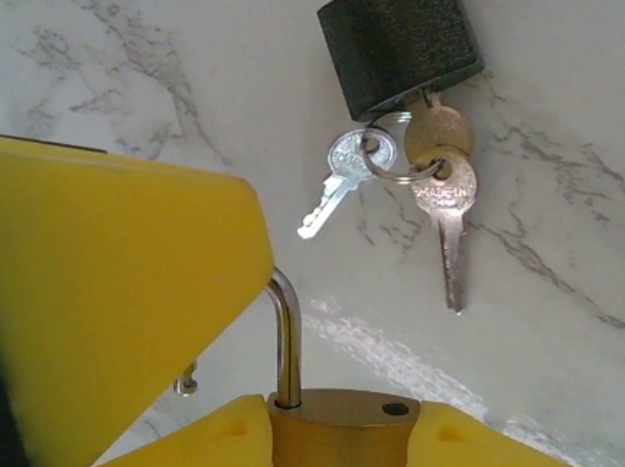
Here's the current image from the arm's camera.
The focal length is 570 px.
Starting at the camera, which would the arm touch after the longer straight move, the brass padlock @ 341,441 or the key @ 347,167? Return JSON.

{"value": "the key"}

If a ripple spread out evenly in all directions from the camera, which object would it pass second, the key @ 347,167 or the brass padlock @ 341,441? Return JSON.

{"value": "the key"}

